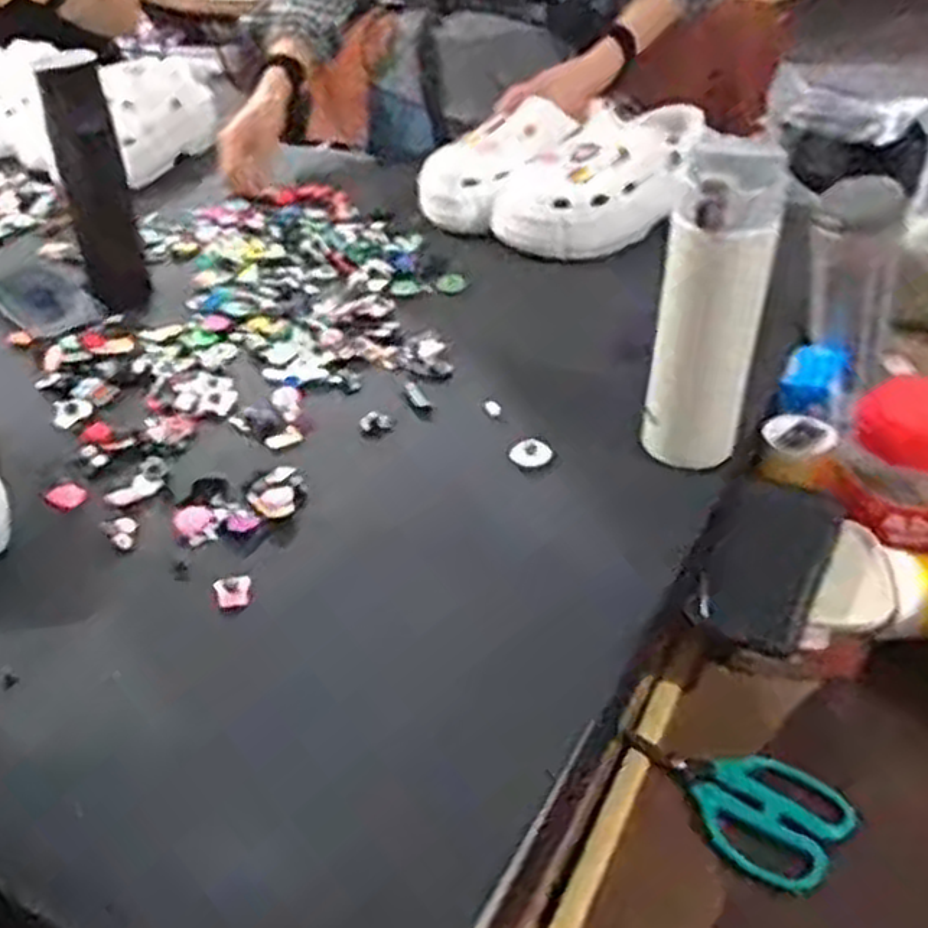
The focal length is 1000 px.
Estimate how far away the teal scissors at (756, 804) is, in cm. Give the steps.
Edges: (624, 736), (845, 846)
Real size parallel to the image plane ≈ 15.7 cm
Size in the image = √((845 − 624)² + (846 − 736)²) = 247 px
Distance = focal length × real size ÷ size in the image = 1000 × 15.7 ÷ 247 = 63.6 cm
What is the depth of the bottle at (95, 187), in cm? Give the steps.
Edges: (63, 67), (128, 315)
Real size parallel to the image plane ≈ 24.6 cm
Size in the image = √((128 − 63)² + (315 − 67)²) = 256 px
Distance = focal length × real size ÷ size in the image = 1000 × 24.6 ÷ 256 = 96.1 cm
